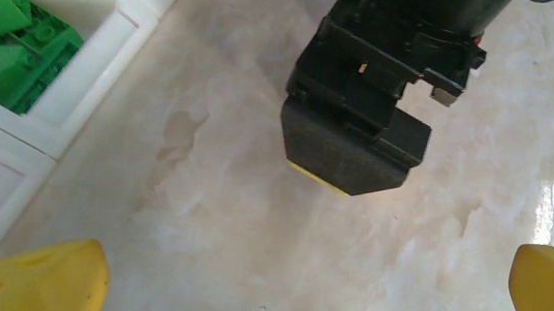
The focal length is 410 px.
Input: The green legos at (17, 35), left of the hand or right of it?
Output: left
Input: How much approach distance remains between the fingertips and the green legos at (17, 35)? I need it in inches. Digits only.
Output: 9.2
